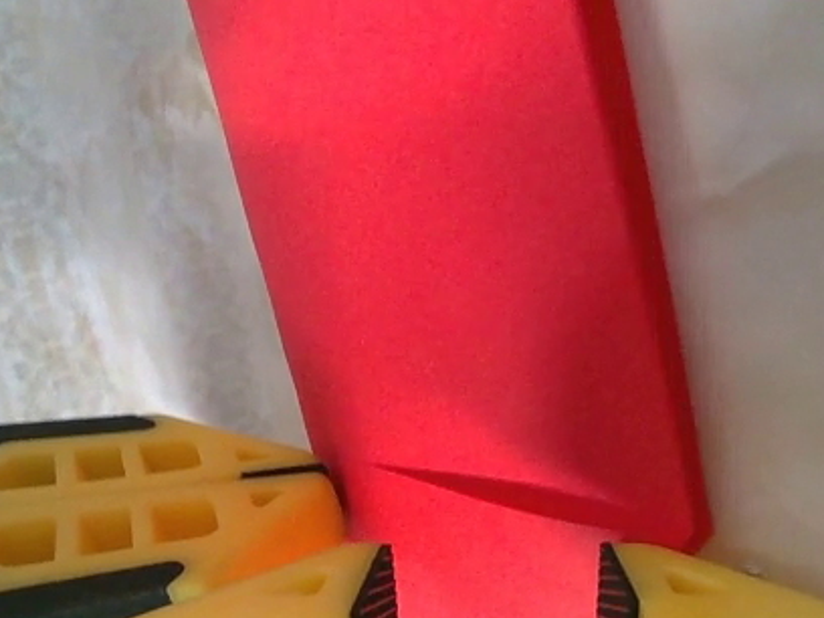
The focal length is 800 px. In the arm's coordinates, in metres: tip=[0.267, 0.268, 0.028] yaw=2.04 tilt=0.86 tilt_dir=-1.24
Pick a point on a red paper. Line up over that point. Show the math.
Red paper: pixel (435, 190)
Going straight down, the gripper lands at: (585, 528)
Gap right in the picture ~ -0.029 m
Gap up in the picture ~ 0.040 m
Picture right, in the arm's axes = (cos(yaw), sin(yaw)) = (cos(2.04), sin(2.04)) = (-0.452, 0.892)
Picture up, in the arm's axes = (-sin(yaw), cos(yaw)) = (-0.892, -0.452)
Move = gap right * picture right + gap up * picture up = -0.029 * (-0.452, 0.892) + 0.040 * (-0.892, -0.452) = (-0.023, -0.044) m
New position = tip + move = (0.267, 0.268) + (-0.023, -0.044) = (0.244, 0.224) m
Distance to move = sqrt((-0.023)**2 + (-0.044)**2) = 0.050 m
Lined up before the move (within 0.02 m)? 0.050 >= 0.02, so no
